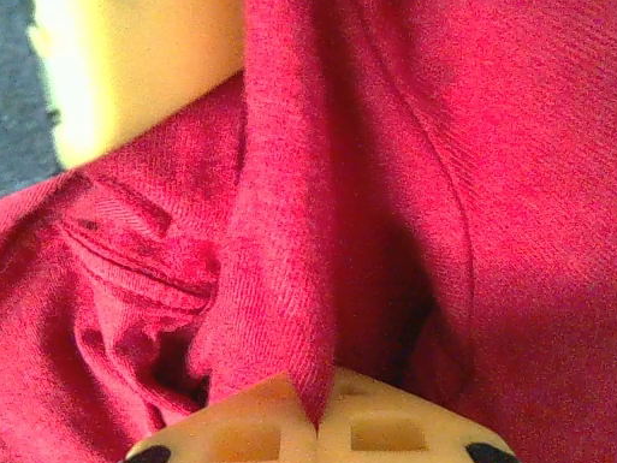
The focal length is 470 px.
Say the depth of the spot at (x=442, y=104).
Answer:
That's 82 millimeters.
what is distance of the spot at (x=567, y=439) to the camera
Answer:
The depth is 94 millimeters.
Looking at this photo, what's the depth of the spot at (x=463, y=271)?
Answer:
Approximately 87 millimeters.
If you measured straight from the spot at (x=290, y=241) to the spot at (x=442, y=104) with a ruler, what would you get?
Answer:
Around 37 millimeters.
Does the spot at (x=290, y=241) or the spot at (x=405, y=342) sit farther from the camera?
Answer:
The spot at (x=405, y=342) is further.
